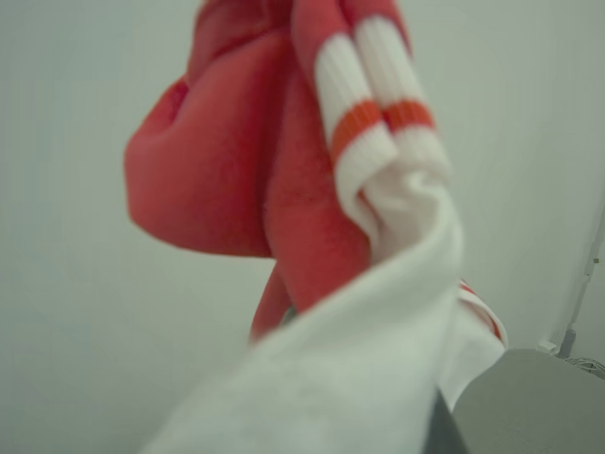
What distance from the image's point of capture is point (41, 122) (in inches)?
12.20

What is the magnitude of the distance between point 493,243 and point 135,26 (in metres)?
0.748

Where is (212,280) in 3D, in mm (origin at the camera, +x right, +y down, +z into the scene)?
(-128, 77, 460)

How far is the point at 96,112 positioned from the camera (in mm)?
324

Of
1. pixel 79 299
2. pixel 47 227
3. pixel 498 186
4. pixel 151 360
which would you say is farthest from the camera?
pixel 498 186

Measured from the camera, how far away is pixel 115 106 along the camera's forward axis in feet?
1.076

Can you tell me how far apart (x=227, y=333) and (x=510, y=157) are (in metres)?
0.657

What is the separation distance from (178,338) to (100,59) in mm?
362

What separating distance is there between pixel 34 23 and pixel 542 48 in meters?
0.790

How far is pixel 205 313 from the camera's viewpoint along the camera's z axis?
1.566 feet

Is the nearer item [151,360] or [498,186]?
[151,360]

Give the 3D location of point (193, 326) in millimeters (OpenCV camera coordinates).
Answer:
(-159, 148, 478)

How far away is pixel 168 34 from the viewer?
0.321m

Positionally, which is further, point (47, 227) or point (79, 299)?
point (79, 299)

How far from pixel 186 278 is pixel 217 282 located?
0.043 m

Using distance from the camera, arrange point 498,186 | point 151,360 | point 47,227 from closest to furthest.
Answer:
point 47,227 < point 151,360 < point 498,186

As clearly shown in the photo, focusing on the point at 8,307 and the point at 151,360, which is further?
the point at 151,360

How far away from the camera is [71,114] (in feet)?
1.040

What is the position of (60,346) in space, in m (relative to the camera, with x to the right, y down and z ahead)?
(-0.298, 0.147, 0.405)

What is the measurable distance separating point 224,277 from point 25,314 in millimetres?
222

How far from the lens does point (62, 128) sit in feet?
1.045

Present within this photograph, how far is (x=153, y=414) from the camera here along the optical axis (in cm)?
49.7

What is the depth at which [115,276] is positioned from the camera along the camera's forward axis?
40.1 cm
